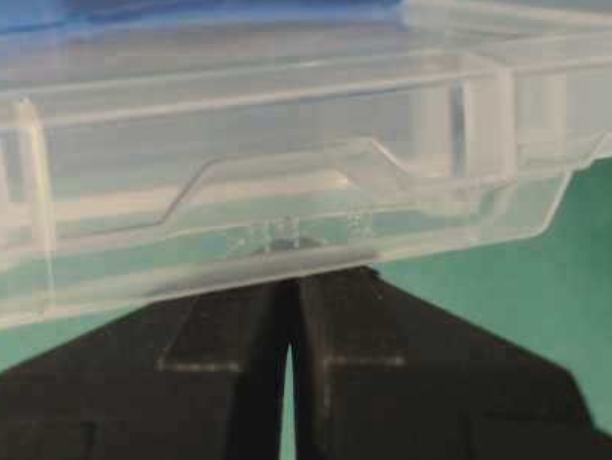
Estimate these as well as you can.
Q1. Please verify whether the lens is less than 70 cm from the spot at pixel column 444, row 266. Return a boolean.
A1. true

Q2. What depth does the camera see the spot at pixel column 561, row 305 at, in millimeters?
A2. 353

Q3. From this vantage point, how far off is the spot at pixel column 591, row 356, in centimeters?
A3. 35.9

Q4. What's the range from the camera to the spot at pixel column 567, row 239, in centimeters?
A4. 34.8

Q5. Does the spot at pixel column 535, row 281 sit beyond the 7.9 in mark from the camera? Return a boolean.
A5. true

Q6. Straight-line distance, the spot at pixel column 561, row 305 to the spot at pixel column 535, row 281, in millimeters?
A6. 14

